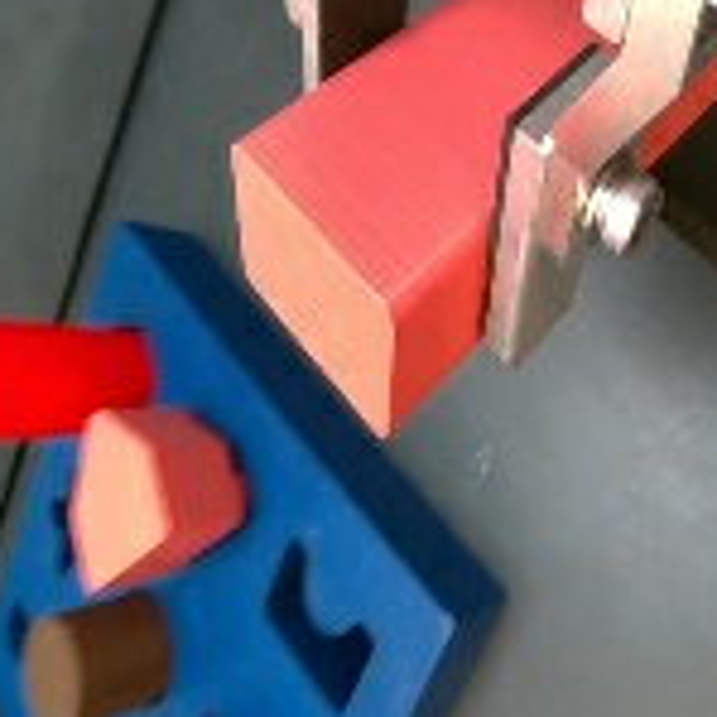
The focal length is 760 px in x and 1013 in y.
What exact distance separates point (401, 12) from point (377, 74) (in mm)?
14

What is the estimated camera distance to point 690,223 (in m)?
0.222

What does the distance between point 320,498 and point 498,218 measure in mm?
196

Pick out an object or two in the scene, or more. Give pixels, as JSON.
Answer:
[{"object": "board", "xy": [363, 652]}]

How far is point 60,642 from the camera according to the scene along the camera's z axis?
319 mm

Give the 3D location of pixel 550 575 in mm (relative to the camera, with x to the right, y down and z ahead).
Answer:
(78, 66, 301)

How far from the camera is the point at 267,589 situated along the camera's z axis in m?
0.320

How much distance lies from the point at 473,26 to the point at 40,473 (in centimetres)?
34.1

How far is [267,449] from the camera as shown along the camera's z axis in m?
0.322

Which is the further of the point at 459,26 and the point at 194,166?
the point at 194,166

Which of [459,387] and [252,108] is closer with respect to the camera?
[459,387]

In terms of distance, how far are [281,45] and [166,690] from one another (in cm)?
24.4

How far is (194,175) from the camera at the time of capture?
421 mm

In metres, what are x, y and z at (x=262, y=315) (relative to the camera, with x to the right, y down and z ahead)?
(-0.049, -0.017, 0.389)

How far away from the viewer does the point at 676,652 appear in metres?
0.272

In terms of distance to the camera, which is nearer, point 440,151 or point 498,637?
point 440,151

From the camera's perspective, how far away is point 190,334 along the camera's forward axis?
13.75 inches

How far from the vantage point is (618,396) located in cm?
28.7
